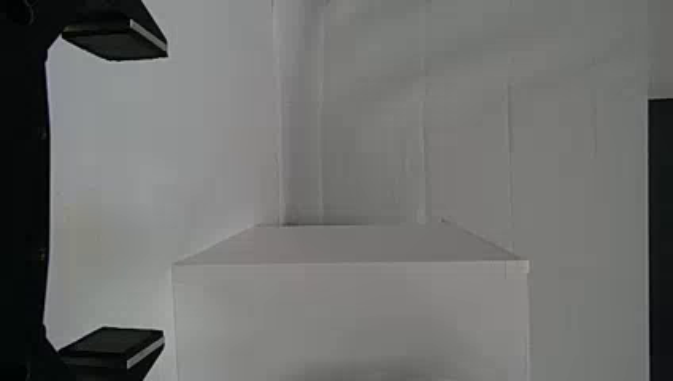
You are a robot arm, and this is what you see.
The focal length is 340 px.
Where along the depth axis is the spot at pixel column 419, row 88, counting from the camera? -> Roughly 950 mm
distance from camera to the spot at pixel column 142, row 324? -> Roughly 346 mm
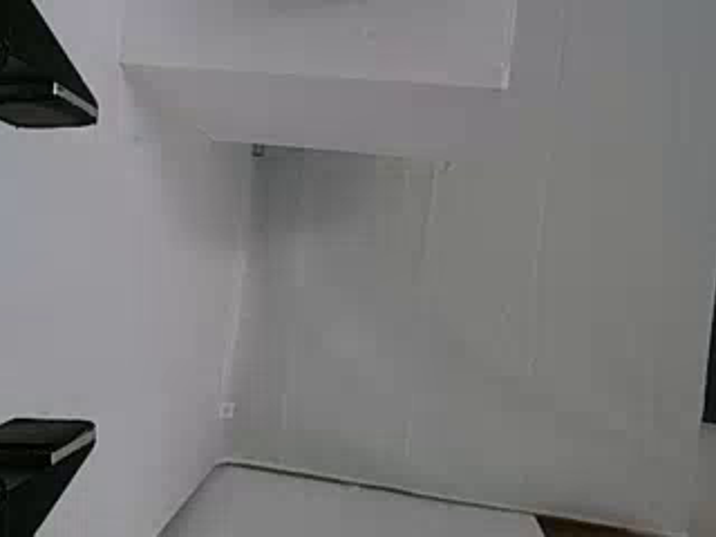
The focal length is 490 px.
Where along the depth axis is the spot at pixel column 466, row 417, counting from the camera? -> Roughly 1017 mm
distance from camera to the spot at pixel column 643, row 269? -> Roughly 1035 mm
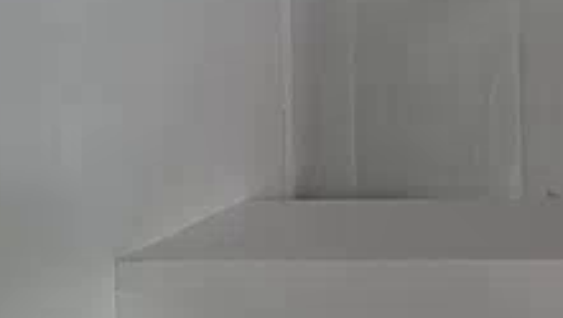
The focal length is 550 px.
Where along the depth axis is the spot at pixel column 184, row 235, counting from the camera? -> Roughly 517 mm
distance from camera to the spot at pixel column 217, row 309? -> Roughly 412 mm
